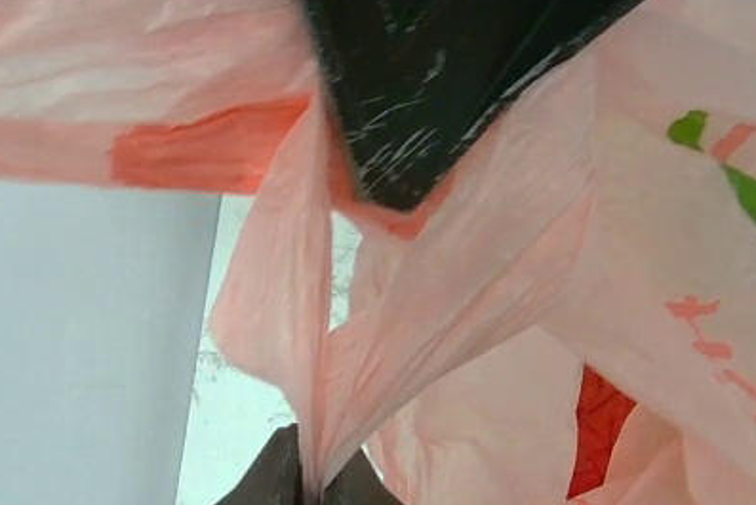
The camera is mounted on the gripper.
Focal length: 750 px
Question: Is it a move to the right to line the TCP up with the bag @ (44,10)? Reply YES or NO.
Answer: NO

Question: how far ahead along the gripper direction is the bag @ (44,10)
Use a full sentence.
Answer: Along the gripper's pointing direction, the bag @ (44,10) lies ahead of the fingertips by 24 millimetres.

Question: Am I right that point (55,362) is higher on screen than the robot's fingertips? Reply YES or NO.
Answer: YES.

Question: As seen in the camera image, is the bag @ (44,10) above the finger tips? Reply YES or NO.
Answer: YES.

